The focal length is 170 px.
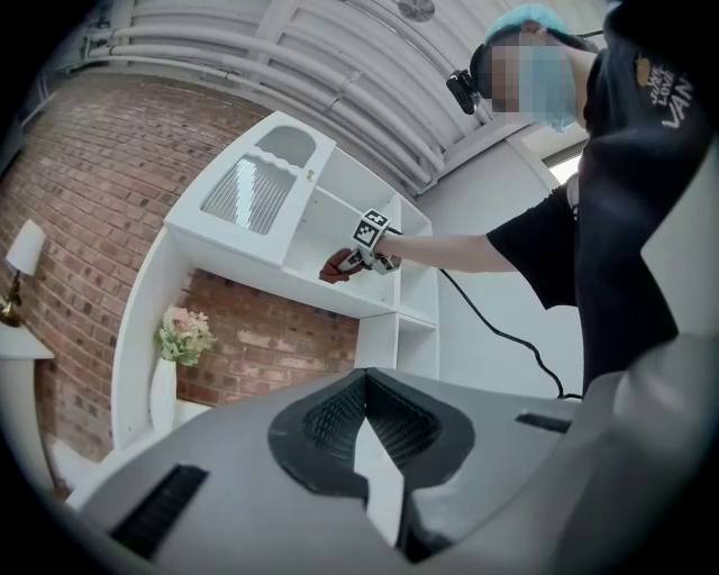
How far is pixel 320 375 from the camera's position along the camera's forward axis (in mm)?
674

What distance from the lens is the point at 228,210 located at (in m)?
0.329

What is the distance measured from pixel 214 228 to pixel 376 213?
388 mm

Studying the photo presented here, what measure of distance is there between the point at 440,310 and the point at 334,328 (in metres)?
0.769

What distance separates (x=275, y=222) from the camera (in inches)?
15.22

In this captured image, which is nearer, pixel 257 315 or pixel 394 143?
pixel 257 315

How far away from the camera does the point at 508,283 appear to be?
799 millimetres

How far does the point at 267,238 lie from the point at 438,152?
1.749m

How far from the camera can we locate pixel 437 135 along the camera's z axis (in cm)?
121.8

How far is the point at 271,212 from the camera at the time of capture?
1.287ft

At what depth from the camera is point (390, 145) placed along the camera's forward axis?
1071mm

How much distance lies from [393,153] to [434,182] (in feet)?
1.505

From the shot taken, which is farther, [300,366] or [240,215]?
[300,366]

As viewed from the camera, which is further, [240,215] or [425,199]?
[425,199]

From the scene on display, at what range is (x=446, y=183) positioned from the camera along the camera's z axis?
4.667 ft

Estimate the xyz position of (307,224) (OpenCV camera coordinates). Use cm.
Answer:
(-23.3, -26.4, 68.2)

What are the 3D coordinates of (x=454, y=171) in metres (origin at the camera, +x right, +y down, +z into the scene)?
(0.916, -1.138, 1.375)

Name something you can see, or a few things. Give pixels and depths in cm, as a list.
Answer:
- cloth (335, 270): 50.7 cm
